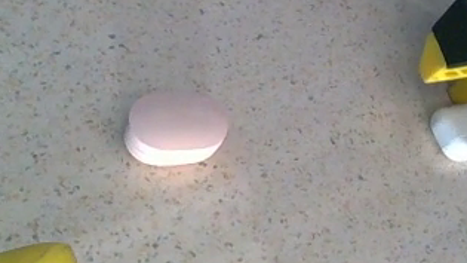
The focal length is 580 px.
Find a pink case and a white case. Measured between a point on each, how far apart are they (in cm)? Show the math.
Pink case: pixel (177, 127), depth ≈ 33.2 cm
White case: pixel (466, 132), depth ≈ 44.3 cm
Difference in the image plane ≈ 19.6 cm
Depth difference = 44.3 − 33.2 = 11.1 cm
Total distance = √(difference in the image plane² + depth difference²) = √(19.6² + 11.1²) = 22.5 cm
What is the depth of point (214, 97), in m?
0.386
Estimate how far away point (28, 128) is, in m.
0.319
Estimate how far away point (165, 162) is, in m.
0.333
